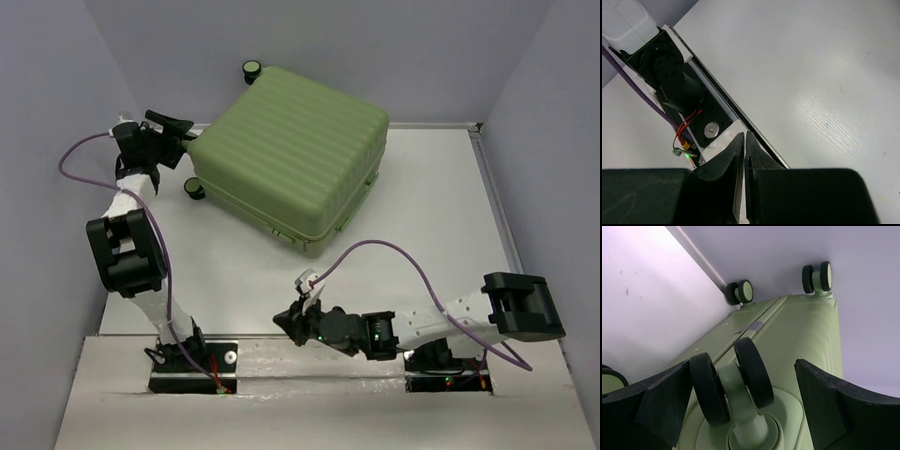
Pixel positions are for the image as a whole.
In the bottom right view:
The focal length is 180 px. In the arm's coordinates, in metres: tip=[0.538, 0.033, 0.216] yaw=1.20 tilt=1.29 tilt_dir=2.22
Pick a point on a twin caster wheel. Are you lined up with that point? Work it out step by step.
Twin caster wheel: pixel (751, 371)
Going straight down, the gripper lands at: (619, 358)
Error right in the image ≈ -0.027 m (as if seen from straight overhead; perspective puts the point's pixel right of the landing spot)
Error up in the image ≈ -0.005 m
Image right, in the arm's axes = (cos(yaw), sin(yaw)) = (cos(1.20), sin(1.20)) = (0.362, 0.932)
Image up, in the arm's axes = (-sin(yaw), cos(yaw)) = (-0.932, 0.362)
Move = error right × image right + error up × image up = -0.027 × (0.362, 0.932) + (-0.005) × (-0.932, 0.362) = (-0.005, -0.027) m
Goal = tip + move = (0.538, 0.033) + (-0.005, -0.027) = (0.533, 0.006) m
Length of the move = √((-0.005)² + (-0.027)²) = 0.027 m
Lined up (within 0.02 m)? 0.027 ≥ 0.02, so no
